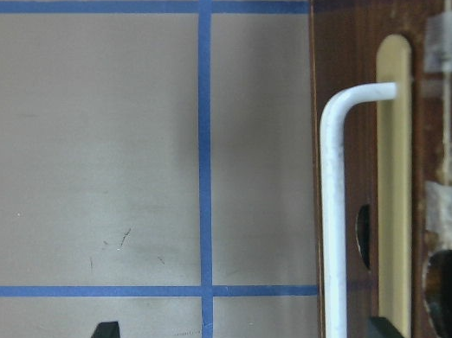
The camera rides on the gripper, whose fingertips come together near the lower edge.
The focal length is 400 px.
To center the white handle near (330, 234) on the tool axis, the gripper moves 4.5cm right and 3.0cm up.
